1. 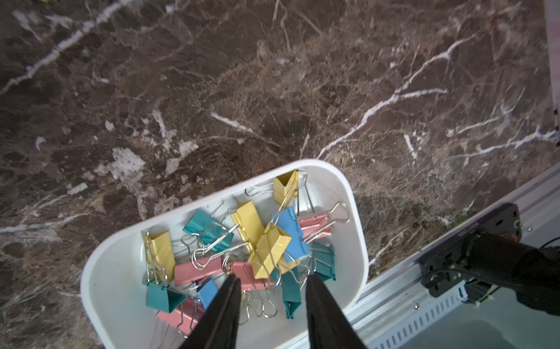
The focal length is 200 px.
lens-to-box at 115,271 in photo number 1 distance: 181 millimetres
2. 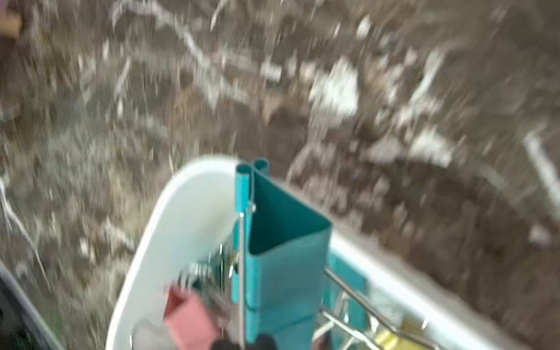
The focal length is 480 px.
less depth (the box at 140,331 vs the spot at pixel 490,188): The spot at pixel 490,188
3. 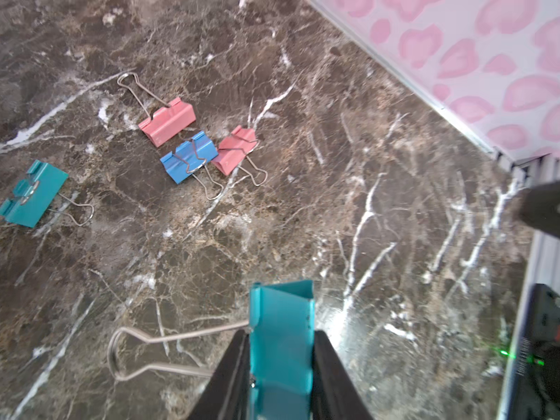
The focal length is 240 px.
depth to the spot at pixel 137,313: 209 millimetres
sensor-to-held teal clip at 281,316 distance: 87 millimetres
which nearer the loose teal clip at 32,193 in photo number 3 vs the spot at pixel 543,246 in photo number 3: The loose teal clip at 32,193 in photo number 3
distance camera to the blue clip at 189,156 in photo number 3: 227 millimetres
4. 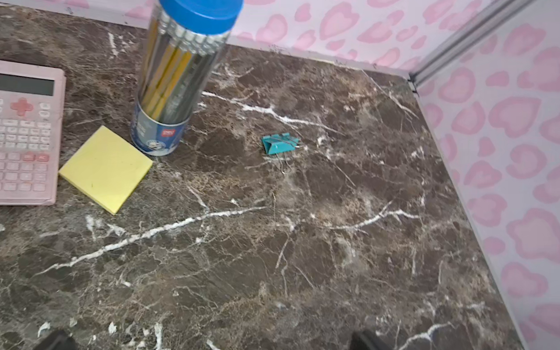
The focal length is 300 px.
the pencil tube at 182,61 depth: 242 millimetres
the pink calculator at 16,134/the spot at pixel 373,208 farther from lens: The spot at pixel 373,208
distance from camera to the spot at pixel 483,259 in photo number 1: 289 millimetres
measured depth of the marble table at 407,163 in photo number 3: 319 millimetres
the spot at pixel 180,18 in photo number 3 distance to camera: 282 millimetres
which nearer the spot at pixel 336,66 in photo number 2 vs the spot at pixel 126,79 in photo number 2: The spot at pixel 336,66 in photo number 2
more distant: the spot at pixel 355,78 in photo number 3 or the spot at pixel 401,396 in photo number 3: The spot at pixel 355,78 in photo number 3
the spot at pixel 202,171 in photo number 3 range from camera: 250 millimetres
